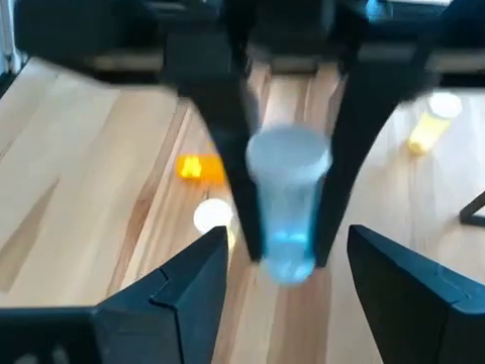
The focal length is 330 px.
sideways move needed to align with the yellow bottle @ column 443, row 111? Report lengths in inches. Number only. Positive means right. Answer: 5.8
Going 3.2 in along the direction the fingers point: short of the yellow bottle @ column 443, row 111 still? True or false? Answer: true
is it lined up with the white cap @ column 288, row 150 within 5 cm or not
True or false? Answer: true
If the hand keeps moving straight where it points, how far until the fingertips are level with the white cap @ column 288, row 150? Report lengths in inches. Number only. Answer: 0.2
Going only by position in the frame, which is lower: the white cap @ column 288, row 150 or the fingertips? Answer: the fingertips
